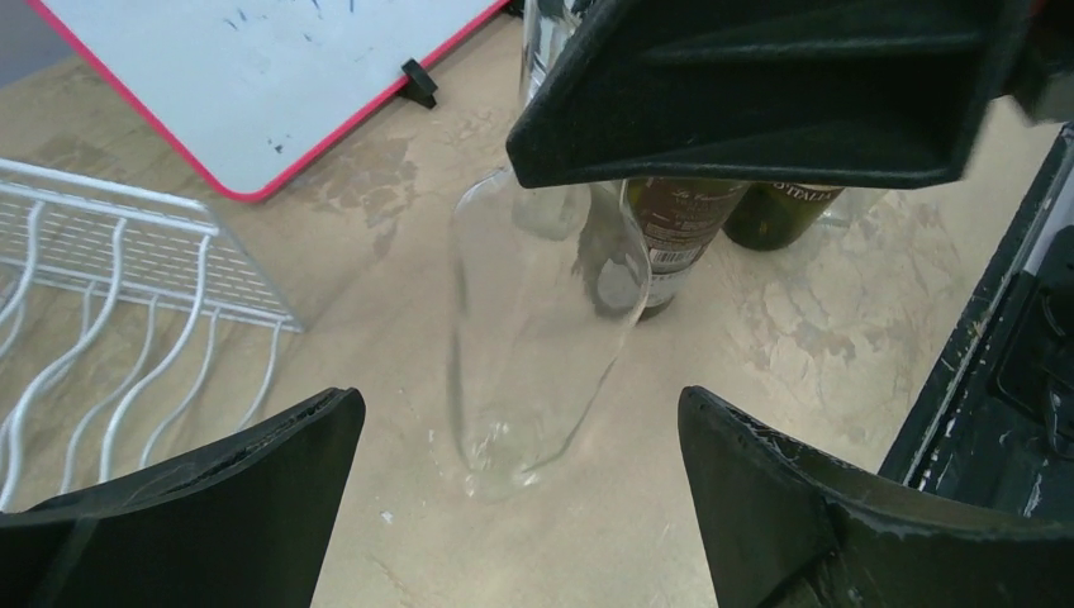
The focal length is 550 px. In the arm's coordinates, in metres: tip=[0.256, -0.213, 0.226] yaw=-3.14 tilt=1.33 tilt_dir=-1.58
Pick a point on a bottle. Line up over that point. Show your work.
Bottle: pixel (780, 208)
Spot straight below the gripper: (506, 515)
Gap right in the picture ≈ 0.188 m
Gap up in the picture ≈ 0.201 m
Picture right, in the arm's axes = (cos(yaw), sin(yaw)) = (cos(-3.14), sin(-3.14)) = (-1.000, -0.002)
Picture up, in the arm's axes = (-sin(yaw), cos(yaw)) = (0.002, -1.000)
Move = gap right × picture right + gap up × picture up = 0.188 × (-1.000, -0.002) + 0.201 × (0.002, -1.000) = (-0.188, -0.201) m
New position = tip + move = (0.256, -0.213) + (-0.188, -0.201) = (0.068, -0.414) m
Length of the move = √((-0.188)² + (-0.201)²) = 0.275 m
Lined up already (within 0.02 m)? 0.275 ≥ 0.02, so no
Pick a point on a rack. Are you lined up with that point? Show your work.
Rack: pixel (91, 222)
Spot straight below the gripper: (506, 515)
Gap right in the picture ≈ -0.218 m
Gap up in the picture ≈ 0.120 m
Picture right, in the arm's axes = (cos(yaw), sin(yaw)) = (cos(-3.14), sin(-3.14)) = (-1.000, -0.002)
Picture up, in the arm's axes = (-sin(yaw), cos(yaw)) = (0.002, -1.000)
Move = gap right × picture right + gap up × picture up = -0.218 × (-1.000, -0.002) + 0.120 × (0.002, -1.000) = (0.218, -0.120) m
New position = tip + move = (0.256, -0.213) + (0.218, -0.120) = (0.474, -0.333) m
Length of the move = √(0.218² + (-0.120)²) = 0.249 m
Lined up (within 0.02 m)? 0.249 ≥ 0.02, so no
